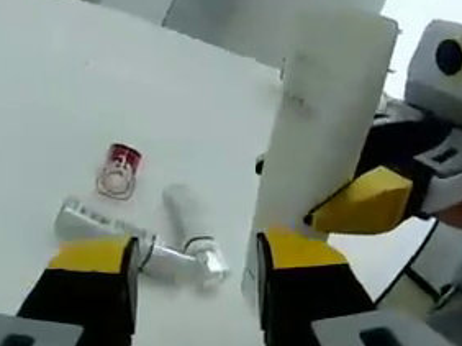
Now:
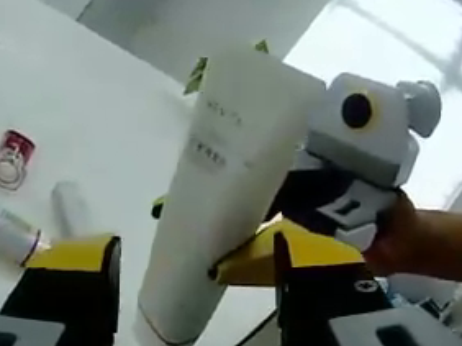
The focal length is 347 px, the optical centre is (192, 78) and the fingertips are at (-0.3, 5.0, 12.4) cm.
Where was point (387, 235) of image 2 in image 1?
out of view
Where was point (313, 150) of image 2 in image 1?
[413, 101]
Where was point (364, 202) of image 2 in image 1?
[461, 150]
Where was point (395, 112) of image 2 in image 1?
out of view
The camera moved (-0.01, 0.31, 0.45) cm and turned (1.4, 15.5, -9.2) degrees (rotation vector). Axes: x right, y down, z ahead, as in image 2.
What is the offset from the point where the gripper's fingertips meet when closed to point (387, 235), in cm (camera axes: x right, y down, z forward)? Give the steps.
In image 1: out of view, so can't triangulate
Estimated depth ≈ 21.1 cm
Right of the camera ≈ 14.6 cm
Down from the camera ≈ 11.8 cm
From the fingertips = (right, down, depth) − fingertips = (14.6, 11.8, 21.1) − (-0.3, 5.0, 12.4) = (14.9, 6.8, 8.7) cm
Between the fingers? no
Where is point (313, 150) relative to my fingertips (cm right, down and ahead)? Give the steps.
In image 1: (413, 101)
Lens distortion: too large to triangulate
Estimated depth ≈ 23.3 cm
Right of the camera ≈ 8.6 cm
Down from the camera ≈ 5.1 cm
From the fingertips = (right, down, depth) − fingertips = (8.6, 5.1, 23.3) − (-0.3, 5.0, 12.4) = (8.9, 0.1, 10.9) cm
Between the fingers? no
